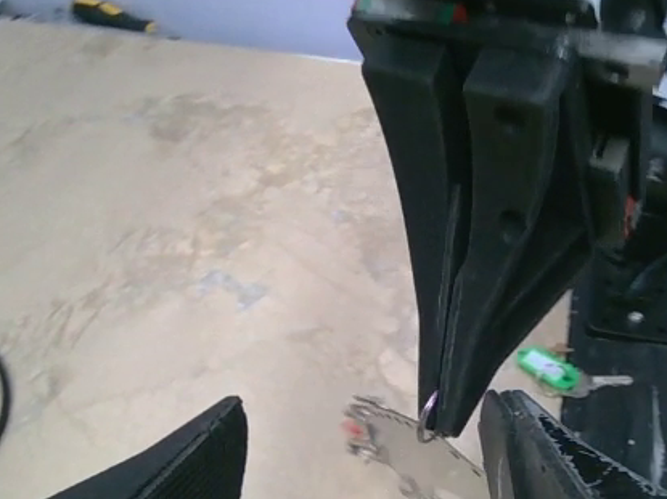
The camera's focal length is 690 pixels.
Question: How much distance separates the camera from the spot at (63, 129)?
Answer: Roughly 73.0 cm.

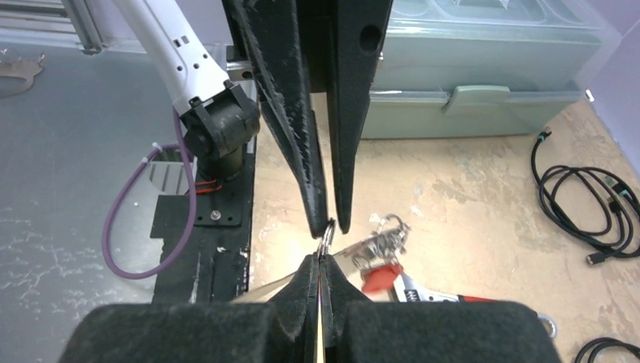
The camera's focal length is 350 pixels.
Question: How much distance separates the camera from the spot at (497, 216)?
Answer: Roughly 55.8 cm.

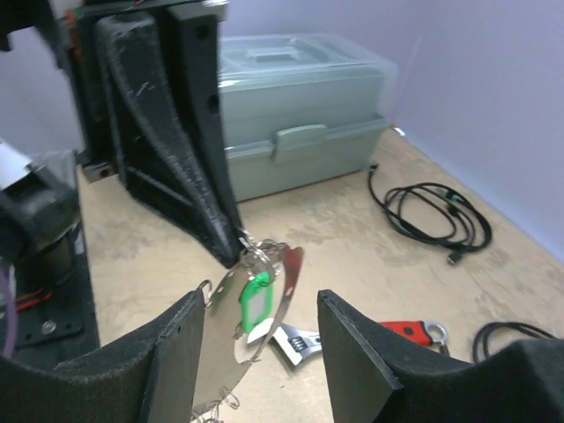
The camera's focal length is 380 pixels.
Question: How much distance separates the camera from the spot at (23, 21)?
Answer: Roughly 23.5 cm.

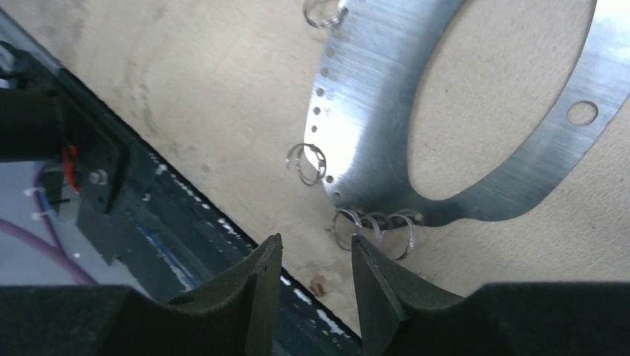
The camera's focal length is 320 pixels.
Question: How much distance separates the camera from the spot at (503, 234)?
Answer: Roughly 13.9 cm.

